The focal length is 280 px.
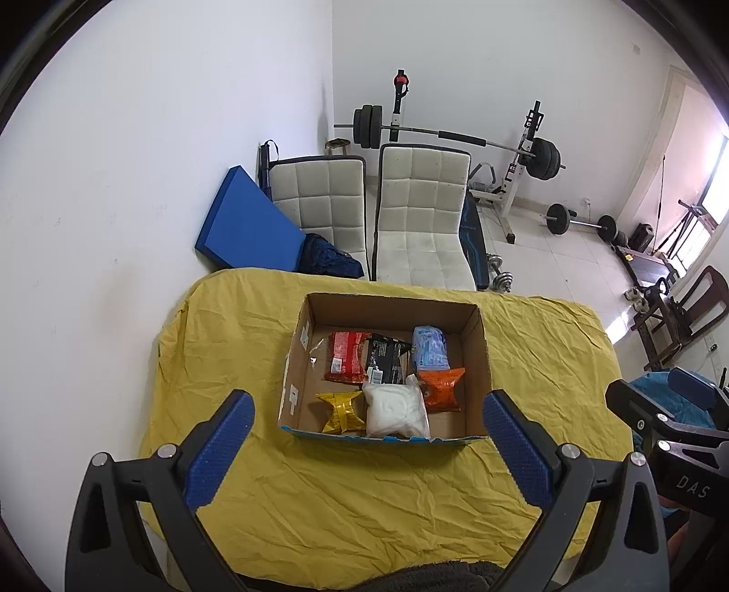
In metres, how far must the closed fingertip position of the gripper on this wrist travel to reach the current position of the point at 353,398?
0.358

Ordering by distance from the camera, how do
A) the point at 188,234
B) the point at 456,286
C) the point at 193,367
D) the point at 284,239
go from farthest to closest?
the point at 456,286
the point at 284,239
the point at 188,234
the point at 193,367

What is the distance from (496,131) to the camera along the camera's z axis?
5.645ft

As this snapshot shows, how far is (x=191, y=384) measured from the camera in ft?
1.617

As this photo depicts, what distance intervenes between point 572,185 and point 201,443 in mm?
3011

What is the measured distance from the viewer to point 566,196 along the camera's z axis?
205.0 centimetres

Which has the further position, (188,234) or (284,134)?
(284,134)

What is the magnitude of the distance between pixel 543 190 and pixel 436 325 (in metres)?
2.426

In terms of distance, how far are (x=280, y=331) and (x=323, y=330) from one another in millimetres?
97

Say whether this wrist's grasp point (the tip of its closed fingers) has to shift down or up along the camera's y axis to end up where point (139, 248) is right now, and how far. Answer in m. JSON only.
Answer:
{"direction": "up", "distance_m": 0.159}

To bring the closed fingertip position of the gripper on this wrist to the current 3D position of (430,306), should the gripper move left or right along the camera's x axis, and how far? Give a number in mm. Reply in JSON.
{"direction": "right", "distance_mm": 123}

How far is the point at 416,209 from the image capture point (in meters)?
1.204

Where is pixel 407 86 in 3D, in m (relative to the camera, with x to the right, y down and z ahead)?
(0.275, -1.482, 1.410)

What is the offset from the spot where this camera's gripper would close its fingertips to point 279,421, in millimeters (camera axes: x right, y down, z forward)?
(-131, 137, 257)

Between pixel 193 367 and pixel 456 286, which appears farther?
pixel 456 286

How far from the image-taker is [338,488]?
0.410m

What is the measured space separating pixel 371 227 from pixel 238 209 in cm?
83.1

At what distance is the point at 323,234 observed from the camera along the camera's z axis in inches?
44.39

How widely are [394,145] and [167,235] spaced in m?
0.910

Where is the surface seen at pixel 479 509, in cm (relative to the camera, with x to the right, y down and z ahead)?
(20.8, 36.9, 38.3)

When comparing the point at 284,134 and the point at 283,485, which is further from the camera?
the point at 284,134

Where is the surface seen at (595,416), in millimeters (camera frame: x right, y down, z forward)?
(549, 259, 462)

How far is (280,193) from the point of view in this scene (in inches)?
38.12

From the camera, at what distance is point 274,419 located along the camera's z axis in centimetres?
47.1

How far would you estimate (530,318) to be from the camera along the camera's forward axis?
24.69 inches

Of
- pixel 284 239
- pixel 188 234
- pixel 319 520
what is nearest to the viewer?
pixel 319 520

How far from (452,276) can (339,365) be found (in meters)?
0.761
